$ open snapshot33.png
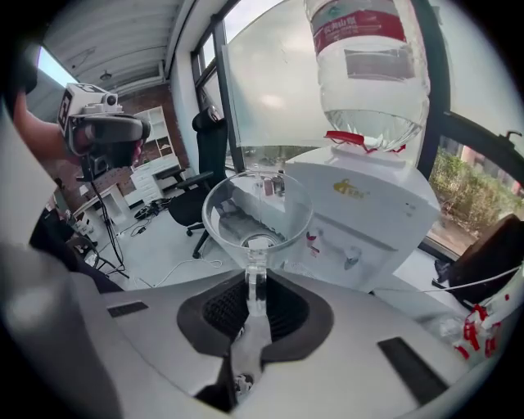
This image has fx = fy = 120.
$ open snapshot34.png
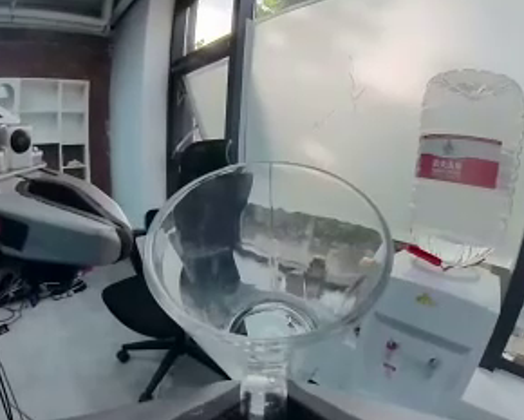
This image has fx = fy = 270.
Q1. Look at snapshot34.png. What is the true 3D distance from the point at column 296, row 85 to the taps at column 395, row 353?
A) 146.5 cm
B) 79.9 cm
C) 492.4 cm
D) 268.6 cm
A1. A

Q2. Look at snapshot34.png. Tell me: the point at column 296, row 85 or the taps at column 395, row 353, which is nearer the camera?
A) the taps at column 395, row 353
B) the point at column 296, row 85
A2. A

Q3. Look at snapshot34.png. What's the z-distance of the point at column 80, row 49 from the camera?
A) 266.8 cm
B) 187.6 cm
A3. A

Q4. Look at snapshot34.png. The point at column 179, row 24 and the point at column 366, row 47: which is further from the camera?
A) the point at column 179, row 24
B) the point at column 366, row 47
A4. A

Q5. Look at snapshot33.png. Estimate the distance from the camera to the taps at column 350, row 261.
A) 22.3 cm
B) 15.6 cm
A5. A

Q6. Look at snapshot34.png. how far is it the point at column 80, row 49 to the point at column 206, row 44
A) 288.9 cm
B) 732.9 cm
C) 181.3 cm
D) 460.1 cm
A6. C

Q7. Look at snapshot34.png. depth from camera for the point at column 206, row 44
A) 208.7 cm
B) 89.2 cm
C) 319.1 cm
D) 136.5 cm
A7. A

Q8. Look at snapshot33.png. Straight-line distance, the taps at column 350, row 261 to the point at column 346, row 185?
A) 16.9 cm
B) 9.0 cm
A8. A

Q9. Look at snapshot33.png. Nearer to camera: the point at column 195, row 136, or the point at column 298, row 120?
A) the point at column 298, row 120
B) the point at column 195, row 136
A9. A

